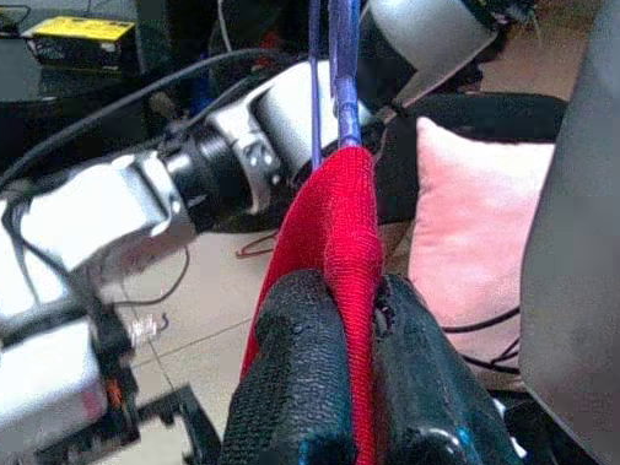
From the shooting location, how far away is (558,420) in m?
0.28

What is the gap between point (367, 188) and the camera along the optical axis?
0.286ft

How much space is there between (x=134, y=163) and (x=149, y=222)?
0.04 m

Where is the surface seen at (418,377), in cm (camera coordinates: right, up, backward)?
(1.3, -1.8, -6.1)

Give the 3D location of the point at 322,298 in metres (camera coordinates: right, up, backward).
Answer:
(0.002, -0.010, -0.074)

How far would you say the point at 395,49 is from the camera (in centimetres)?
27.7

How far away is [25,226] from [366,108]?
198mm

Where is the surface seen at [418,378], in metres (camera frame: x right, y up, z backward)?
(0.013, -0.018, -0.061)

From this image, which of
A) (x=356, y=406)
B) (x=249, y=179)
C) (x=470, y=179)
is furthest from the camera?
(x=470, y=179)

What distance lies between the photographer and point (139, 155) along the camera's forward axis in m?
0.29

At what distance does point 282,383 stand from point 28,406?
0.631ft

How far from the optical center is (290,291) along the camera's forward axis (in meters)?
0.08

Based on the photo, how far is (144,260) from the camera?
28.9 centimetres

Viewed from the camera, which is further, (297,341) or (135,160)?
(135,160)

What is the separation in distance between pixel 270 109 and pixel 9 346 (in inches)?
7.33

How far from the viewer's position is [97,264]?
0.868 feet

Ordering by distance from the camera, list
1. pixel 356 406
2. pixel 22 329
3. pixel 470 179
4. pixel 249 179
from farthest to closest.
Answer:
pixel 470 179 → pixel 249 179 → pixel 22 329 → pixel 356 406

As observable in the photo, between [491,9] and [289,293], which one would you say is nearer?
[289,293]

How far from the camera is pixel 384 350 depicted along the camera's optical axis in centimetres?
6.6

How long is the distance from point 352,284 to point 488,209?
25.32 inches

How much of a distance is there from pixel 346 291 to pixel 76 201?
23.5 centimetres

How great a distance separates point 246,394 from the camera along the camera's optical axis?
63mm

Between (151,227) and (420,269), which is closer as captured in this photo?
(151,227)
